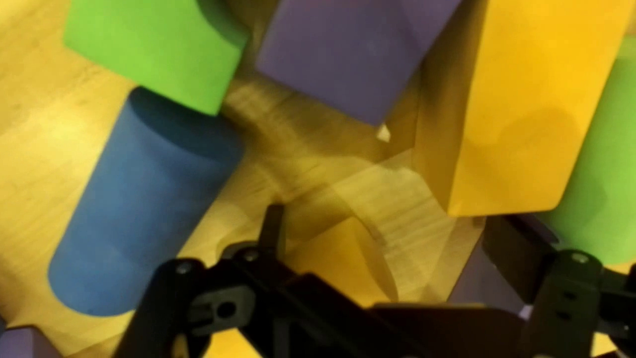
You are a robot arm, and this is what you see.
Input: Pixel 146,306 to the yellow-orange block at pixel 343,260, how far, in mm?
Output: 73 millimetres.
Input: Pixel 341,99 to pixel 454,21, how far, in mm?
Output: 39 millimetres.
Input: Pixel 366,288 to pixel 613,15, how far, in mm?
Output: 105 millimetres.
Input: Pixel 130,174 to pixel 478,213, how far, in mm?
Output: 107 millimetres.
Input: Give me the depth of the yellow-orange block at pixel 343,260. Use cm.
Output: 14.2 centimetres.
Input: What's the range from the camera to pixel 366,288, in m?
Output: 0.133 metres.
